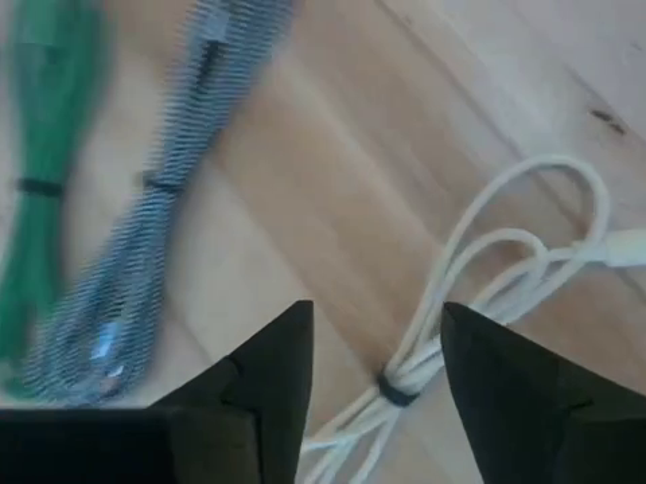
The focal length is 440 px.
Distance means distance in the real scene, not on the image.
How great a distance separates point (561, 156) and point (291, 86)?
3.40 inches

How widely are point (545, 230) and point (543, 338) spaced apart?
1.23 inches

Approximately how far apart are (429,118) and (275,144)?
0.05 meters

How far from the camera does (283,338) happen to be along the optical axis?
0.274 ft

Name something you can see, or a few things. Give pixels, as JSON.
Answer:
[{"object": "small white cable", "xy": [537, 254]}, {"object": "grey striped cable", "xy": [175, 162]}, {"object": "green cable", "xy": [41, 175]}]

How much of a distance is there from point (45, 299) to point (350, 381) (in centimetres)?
12.1

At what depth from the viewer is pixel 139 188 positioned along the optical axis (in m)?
0.17

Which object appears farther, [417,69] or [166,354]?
[166,354]

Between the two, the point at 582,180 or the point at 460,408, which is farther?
the point at 582,180

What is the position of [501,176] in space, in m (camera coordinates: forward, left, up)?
(0.128, -0.053, 0.019)

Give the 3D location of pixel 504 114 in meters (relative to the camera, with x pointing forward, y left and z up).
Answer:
(0.127, -0.053, 0.037)

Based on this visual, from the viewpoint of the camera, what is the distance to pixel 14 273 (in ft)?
0.57

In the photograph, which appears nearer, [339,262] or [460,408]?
[460,408]

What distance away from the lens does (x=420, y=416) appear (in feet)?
0.45

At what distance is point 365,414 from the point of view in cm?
14.2

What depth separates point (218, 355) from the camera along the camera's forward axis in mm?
157

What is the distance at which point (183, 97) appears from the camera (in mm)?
155

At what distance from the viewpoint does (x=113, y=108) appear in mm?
167
